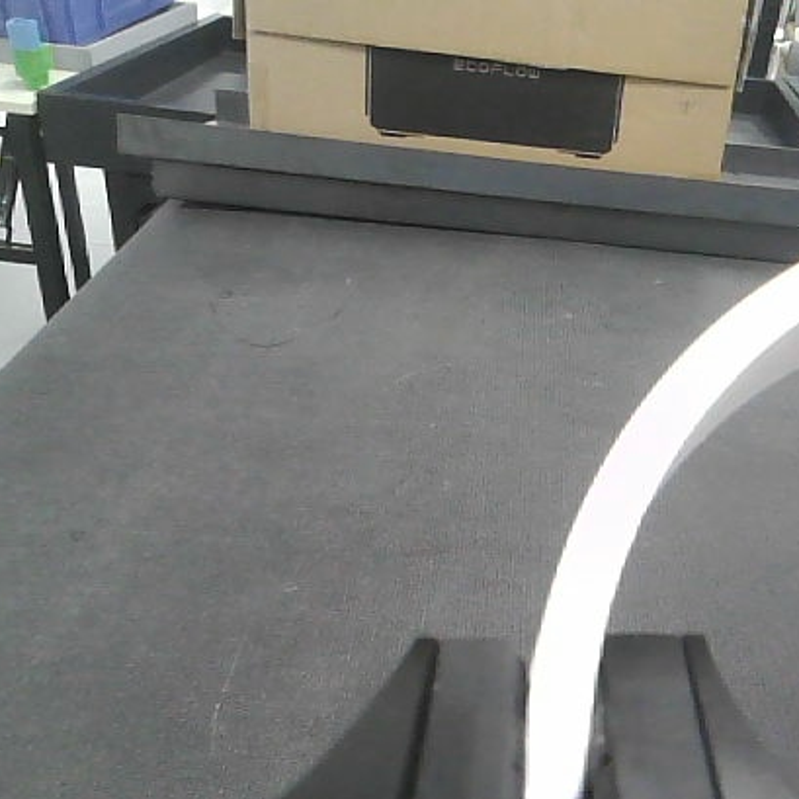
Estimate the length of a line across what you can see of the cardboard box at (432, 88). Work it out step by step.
Physical size ≈ 45.8 cm
Edge pixels: (251, 88), (731, 88)
Size in pixels = 731 − 251 = 480 px
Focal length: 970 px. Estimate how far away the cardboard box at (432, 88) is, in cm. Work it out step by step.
Distance = focal length × physical size / size in pixels = 970 × 45.8 / 480 = 92.6 cm
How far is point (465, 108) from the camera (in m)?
0.94
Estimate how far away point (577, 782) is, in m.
0.09
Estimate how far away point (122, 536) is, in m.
0.55
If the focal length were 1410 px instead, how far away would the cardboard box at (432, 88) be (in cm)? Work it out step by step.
Distance = focal length × physical size / size in pixels = 1410 × 45.8 / 480 = 134.5 cm
